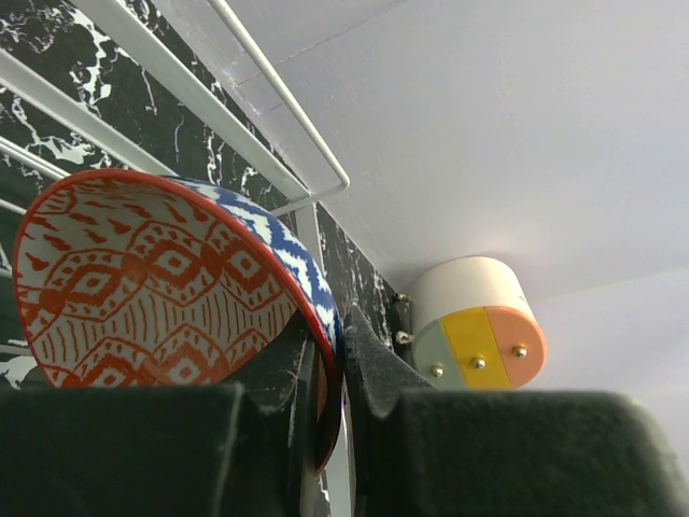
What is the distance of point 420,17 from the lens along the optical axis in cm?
43.2

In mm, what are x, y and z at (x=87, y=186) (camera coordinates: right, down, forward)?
(-75, -22, 125)

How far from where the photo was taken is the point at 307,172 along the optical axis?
59.1 cm

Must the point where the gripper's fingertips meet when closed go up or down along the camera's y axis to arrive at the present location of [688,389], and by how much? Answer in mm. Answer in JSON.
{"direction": "down", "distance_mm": 227}

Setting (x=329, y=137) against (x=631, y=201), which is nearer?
(x=329, y=137)

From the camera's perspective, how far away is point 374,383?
0.264 ft

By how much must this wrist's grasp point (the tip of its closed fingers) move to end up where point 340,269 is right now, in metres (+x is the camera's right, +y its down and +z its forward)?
(0.008, -0.006, 0.487)

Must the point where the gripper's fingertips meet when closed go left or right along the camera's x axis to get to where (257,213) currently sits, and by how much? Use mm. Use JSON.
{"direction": "left", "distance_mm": 20}

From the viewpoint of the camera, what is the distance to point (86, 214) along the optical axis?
0.136m

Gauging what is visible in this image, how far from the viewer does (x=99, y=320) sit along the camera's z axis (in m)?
0.155

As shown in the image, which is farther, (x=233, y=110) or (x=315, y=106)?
(x=315, y=106)

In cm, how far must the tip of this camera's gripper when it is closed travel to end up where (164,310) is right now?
6.5

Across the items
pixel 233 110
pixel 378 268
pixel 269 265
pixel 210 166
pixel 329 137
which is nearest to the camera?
pixel 269 265

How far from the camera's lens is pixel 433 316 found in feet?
2.498

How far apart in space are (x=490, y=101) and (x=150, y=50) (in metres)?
0.467

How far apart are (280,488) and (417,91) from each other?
20.32 inches

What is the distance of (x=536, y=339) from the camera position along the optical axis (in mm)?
736

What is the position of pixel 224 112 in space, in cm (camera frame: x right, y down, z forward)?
(-5.3, -7.1, 20.0)

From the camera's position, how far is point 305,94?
0.490m

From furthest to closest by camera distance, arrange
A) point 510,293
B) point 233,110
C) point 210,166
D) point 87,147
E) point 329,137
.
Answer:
point 510,293 > point 329,137 > point 233,110 > point 210,166 > point 87,147

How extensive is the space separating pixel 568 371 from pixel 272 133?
78.8 centimetres

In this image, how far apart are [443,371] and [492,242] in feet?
0.853

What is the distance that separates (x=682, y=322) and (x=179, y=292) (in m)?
1.044

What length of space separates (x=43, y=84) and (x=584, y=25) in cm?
51.5

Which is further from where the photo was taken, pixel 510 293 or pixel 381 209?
pixel 510 293

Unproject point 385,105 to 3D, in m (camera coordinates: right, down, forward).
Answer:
(0.060, -0.192, 0.517)

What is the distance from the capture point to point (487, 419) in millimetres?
32
